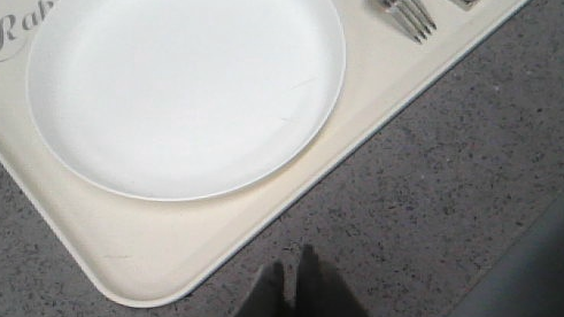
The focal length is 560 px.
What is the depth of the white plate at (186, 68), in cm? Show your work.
Real span ~ 18.3 cm
Opposite edges: (28, 68), (344, 68)
Span in pixels = 344 - 28 = 316 px
Depth = focal length * real span / span in pixels = 560 * 18.3 / 316 = 32.4 cm
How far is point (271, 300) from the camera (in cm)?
9.8
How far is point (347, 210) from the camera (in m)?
0.303
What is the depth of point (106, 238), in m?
0.300
